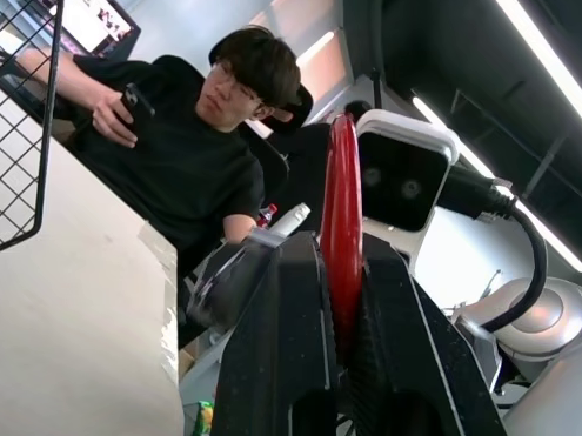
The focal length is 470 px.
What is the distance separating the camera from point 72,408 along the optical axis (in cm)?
32.5

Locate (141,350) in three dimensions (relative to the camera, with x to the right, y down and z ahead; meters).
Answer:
(-0.148, 0.132, 0.460)

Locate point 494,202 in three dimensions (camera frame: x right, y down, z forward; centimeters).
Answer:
(9.0, -0.7, 20.5)

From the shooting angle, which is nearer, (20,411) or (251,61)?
(20,411)

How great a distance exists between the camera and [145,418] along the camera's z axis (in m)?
0.376

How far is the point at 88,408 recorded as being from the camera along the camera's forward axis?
0.339m

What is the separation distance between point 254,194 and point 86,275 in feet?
2.435

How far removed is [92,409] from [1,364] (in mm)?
75

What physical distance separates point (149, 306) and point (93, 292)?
0.314 ft

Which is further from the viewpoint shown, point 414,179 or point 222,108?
point 222,108

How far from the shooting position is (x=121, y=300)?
0.513m

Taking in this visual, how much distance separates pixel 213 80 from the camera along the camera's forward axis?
45.78 inches

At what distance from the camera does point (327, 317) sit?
6.7 centimetres

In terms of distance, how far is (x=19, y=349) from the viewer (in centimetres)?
32.6

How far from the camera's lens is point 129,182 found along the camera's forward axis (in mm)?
1125

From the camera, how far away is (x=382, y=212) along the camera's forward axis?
205 mm

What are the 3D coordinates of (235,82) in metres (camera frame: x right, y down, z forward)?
(-0.136, -0.338, 1.146)

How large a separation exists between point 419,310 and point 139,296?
531 millimetres

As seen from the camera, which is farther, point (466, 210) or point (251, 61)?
point (251, 61)

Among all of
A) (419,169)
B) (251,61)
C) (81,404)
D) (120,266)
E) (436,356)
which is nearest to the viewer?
(436,356)

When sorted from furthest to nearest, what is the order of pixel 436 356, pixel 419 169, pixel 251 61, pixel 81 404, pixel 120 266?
pixel 251 61 → pixel 120 266 → pixel 81 404 → pixel 419 169 → pixel 436 356

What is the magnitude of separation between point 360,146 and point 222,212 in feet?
3.354
